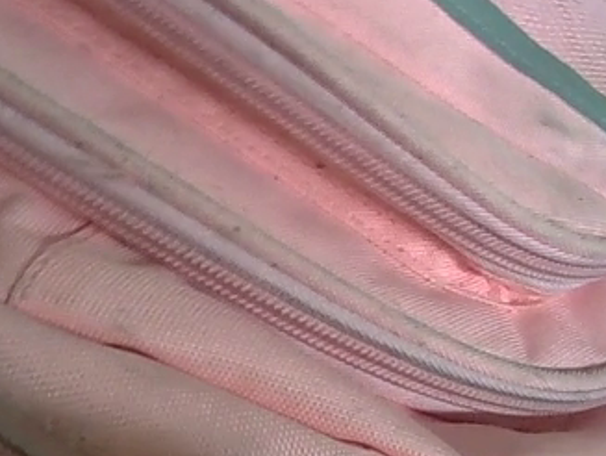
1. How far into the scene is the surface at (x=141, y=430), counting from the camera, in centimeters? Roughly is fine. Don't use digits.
Thirteen centimetres.
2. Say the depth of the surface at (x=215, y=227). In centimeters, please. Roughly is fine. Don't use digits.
Fourteen centimetres.
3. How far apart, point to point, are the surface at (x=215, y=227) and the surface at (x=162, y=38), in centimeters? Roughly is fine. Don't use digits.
Four centimetres.
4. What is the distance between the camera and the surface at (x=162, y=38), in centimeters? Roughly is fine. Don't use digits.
Fifteen centimetres.
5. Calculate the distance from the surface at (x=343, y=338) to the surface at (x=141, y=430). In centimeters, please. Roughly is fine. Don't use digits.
Four centimetres.
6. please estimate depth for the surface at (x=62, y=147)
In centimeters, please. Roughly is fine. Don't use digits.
Fourteen centimetres.
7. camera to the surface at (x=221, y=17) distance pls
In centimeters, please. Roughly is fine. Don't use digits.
Fifteen centimetres.
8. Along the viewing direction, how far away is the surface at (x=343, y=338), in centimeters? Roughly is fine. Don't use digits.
Fourteen centimetres.
